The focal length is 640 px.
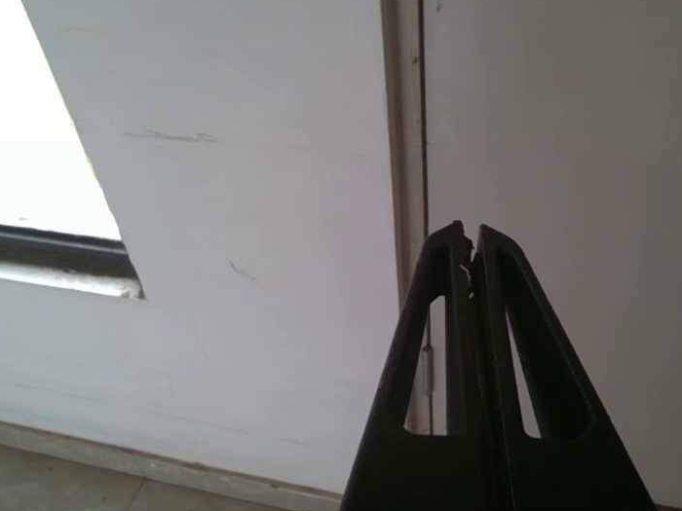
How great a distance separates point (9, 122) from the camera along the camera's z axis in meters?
0.932

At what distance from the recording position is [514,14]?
0.576 meters

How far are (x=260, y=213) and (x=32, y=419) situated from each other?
0.860 metres

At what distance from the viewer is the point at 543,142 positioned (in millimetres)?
645

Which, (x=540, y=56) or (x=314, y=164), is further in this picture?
(x=314, y=164)

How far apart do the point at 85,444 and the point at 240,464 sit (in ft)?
1.140

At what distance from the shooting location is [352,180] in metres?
0.720

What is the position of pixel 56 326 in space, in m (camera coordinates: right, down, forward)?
(-0.457, 0.117, 1.097)

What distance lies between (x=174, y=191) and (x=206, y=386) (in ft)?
1.310

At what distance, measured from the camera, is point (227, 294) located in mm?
910

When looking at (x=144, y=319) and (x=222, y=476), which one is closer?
(x=144, y=319)

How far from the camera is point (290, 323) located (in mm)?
910

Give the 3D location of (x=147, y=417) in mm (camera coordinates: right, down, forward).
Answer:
(-347, 296, 1204)

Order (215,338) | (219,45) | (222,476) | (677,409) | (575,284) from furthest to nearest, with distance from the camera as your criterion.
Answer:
(222,476)
(215,338)
(677,409)
(575,284)
(219,45)

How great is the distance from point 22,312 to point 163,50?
0.614 metres

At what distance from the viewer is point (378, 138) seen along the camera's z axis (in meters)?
0.675

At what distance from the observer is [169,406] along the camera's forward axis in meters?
1.154

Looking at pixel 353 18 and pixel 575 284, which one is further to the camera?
pixel 575 284

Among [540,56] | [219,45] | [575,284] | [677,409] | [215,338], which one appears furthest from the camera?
[215,338]

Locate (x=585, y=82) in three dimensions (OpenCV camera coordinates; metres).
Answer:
(0.233, -0.166, 0.591)

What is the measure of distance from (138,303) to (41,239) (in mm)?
202

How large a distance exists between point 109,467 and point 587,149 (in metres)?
1.166

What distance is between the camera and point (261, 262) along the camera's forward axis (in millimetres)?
849
